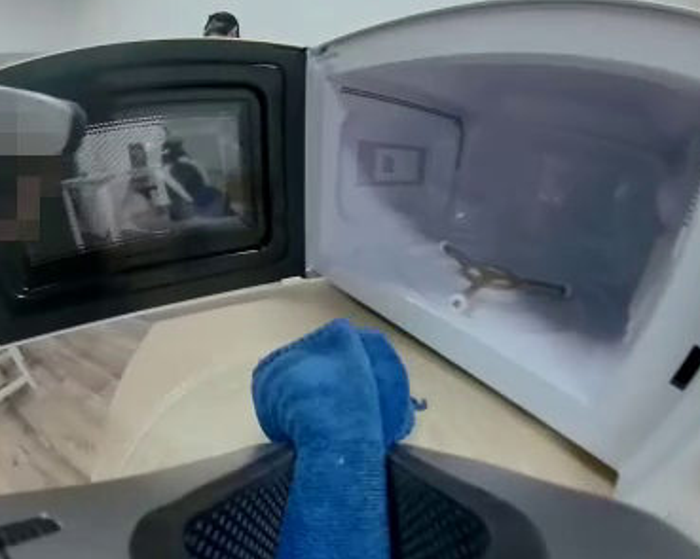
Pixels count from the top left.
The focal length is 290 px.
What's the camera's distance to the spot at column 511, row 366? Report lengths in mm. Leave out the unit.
174

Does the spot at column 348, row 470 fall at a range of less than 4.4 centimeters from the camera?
No.

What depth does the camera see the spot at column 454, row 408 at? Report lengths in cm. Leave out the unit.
18.7

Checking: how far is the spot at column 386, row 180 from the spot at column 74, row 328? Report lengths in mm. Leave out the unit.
395

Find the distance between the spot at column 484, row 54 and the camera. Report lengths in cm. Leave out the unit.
13.5

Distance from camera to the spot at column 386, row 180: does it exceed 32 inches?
No.

